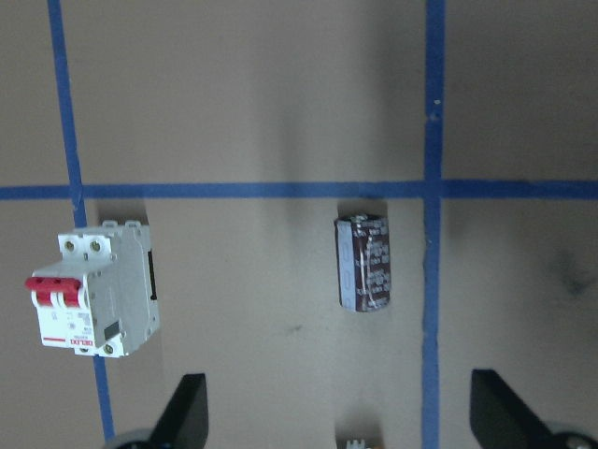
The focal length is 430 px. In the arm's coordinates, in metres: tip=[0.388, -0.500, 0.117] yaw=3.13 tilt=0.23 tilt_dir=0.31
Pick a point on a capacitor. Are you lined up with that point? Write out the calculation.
Capacitor: pixel (363, 263)
Spot straight below the gripper: (357, 299)
Gap right in the picture ≈ 0.004 m
Gap up in the picture ≈ 0.022 m
Picture right, in the arm's axes = (cos(yaw), sin(yaw)) = (cos(3.13), sin(3.13)) = (-1.000, 0.012)
Picture up, in the arm's axes = (-sin(yaw), cos(yaw)) = (-0.012, -1.000)
Move = gap right × picture right + gap up × picture up = 0.004 × (-1.000, 0.012) + 0.022 × (-0.012, -1.000) = (-0.004, -0.022) m
Target = tip + move = (0.388, -0.500) + (-0.004, -0.022) = (0.384, -0.522) m
Length of the move = √((-0.004)² + (-0.022)²) = 0.022 m
Lined up (within 0.02 m)? 0.022 ≥ 0.02, so no
